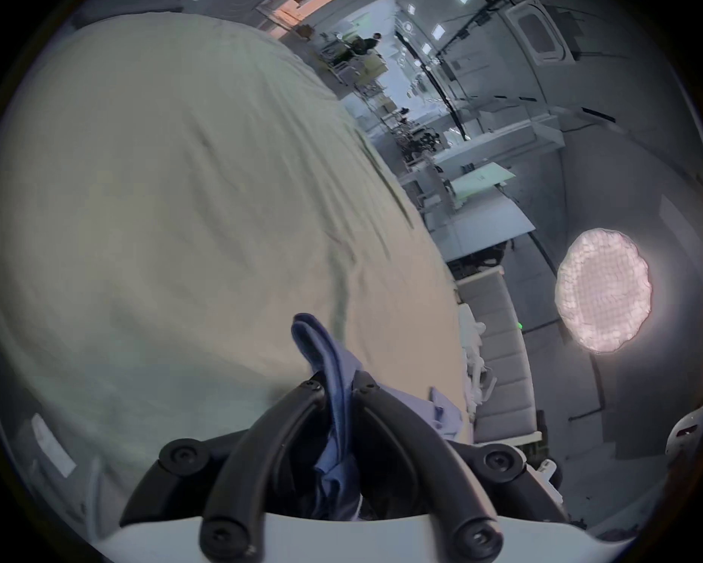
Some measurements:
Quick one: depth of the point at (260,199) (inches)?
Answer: 9.0
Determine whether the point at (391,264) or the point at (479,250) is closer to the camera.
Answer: point at (391,264)
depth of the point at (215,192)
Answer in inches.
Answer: 7.0
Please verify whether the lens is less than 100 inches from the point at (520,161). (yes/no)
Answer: No.
